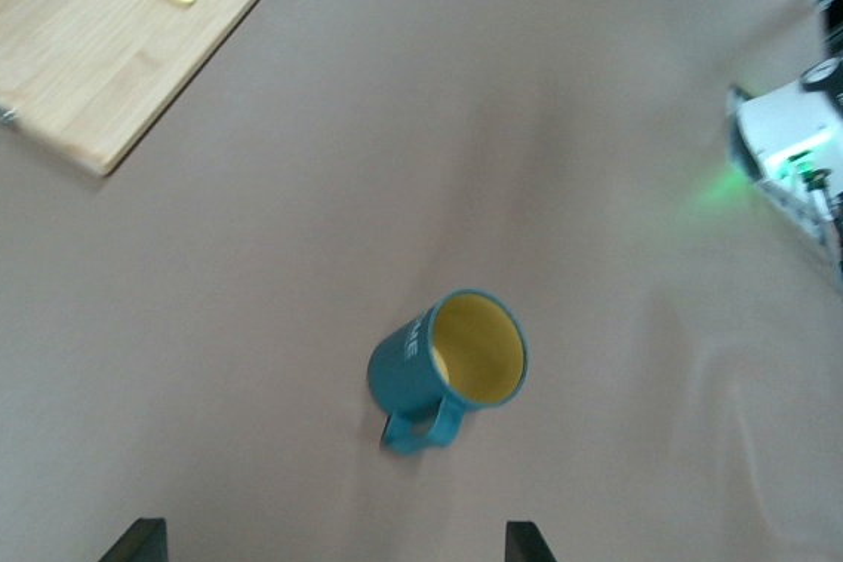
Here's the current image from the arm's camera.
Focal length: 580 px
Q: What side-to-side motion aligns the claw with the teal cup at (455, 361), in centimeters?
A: 7.4 cm right.
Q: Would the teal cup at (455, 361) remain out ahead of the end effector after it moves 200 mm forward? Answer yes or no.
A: yes
